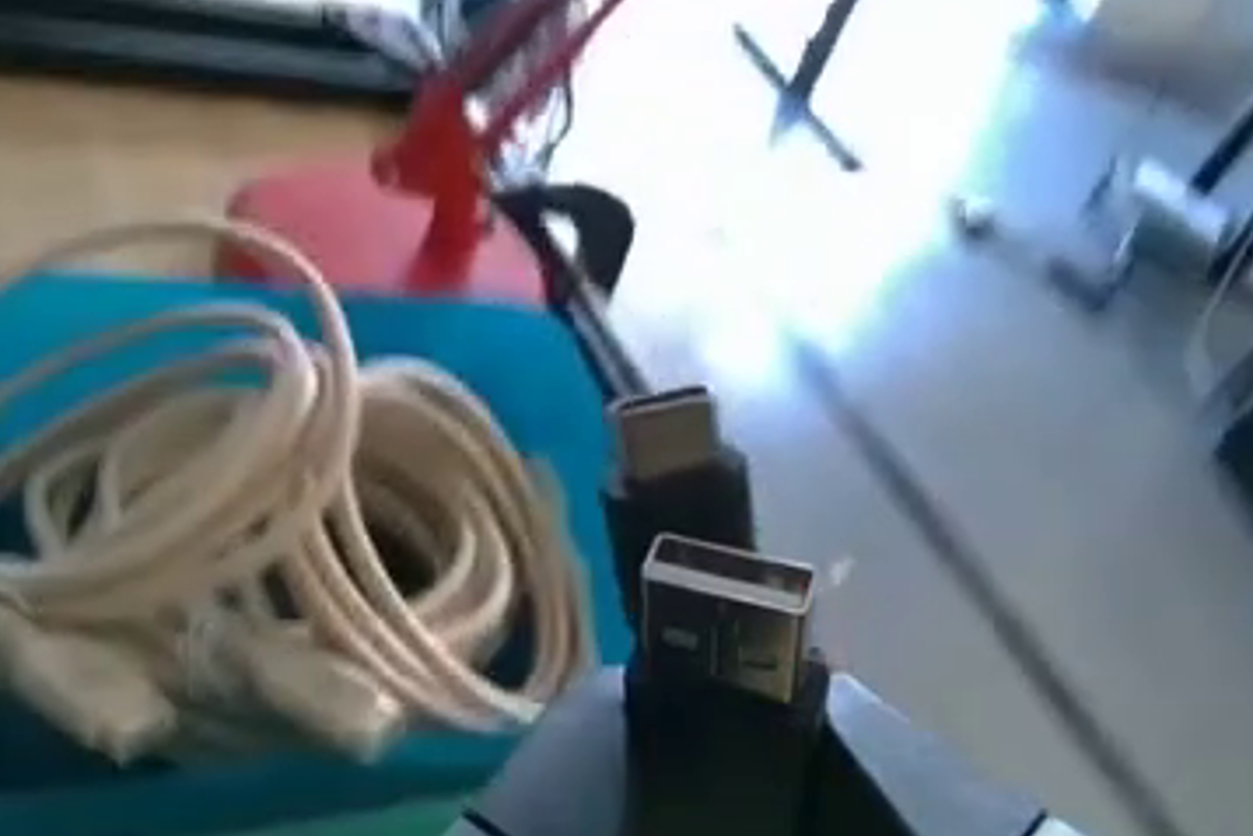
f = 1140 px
Before I do anything, I need to know how wide the small silvery USB port located at (x=722, y=592) is. (Unit: cm) Answer: 1.3 cm
